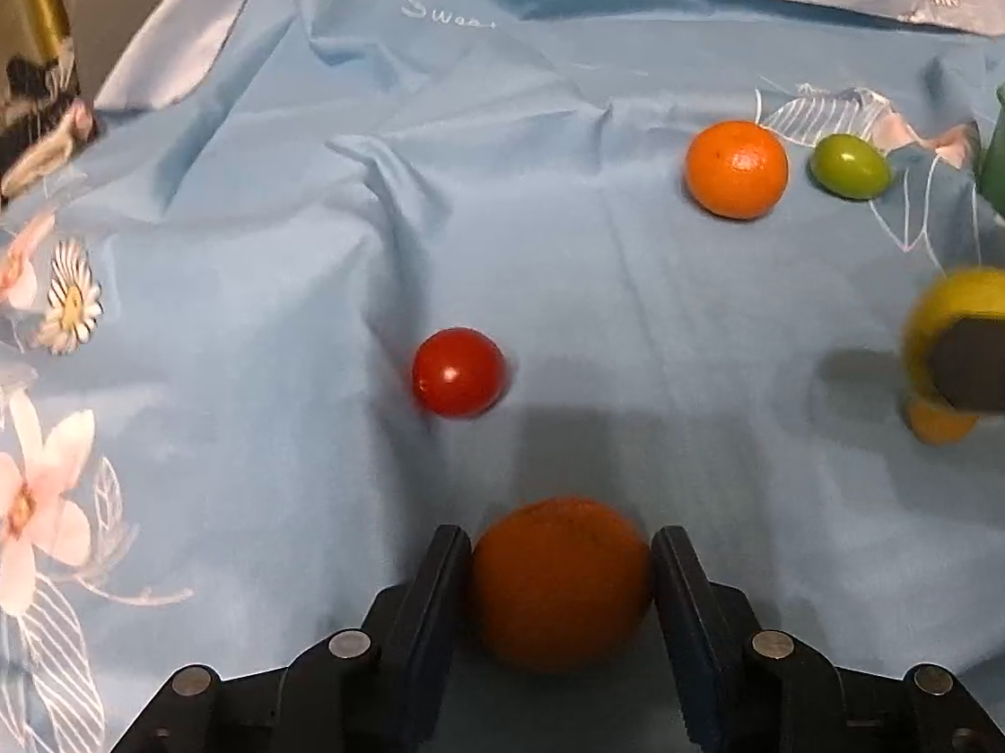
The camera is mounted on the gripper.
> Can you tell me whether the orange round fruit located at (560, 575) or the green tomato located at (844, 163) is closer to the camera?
The orange round fruit
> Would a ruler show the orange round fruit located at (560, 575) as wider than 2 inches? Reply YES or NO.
NO
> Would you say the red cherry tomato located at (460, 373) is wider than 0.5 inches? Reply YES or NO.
YES
